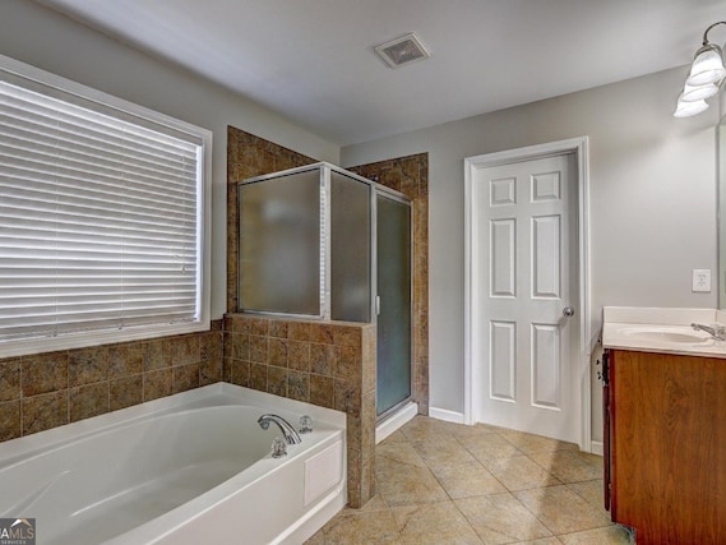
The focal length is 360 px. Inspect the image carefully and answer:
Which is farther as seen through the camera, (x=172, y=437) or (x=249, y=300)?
(x=249, y=300)

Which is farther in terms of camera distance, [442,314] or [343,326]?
[442,314]

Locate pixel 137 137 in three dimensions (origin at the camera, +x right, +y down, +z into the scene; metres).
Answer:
(-1.23, -0.74, 1.94)

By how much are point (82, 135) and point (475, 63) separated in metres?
2.09

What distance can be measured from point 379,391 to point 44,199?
2.19 meters

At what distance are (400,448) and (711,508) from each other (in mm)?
1538

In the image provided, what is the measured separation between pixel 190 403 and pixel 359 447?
106cm

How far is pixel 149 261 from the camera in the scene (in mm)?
1996

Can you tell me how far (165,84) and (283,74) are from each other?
681 mm

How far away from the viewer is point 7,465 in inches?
56.1

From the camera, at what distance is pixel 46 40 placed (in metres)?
1.61

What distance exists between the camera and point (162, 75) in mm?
2051

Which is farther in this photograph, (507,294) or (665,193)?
(507,294)

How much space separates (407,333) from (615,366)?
1.63 m

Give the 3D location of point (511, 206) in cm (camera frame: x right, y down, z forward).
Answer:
(111, -50, 266)

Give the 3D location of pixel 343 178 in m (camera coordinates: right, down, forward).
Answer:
(-0.12, -0.60, 2.25)

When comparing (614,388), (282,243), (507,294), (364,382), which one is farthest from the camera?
(507,294)

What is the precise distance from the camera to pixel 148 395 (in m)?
1.95

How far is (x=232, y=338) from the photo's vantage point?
2306mm

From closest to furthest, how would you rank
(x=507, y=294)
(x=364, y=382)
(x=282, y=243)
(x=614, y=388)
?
(x=614, y=388), (x=364, y=382), (x=282, y=243), (x=507, y=294)

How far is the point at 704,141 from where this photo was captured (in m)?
2.00

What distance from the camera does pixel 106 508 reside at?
1614 millimetres

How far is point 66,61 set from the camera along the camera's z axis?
168 cm
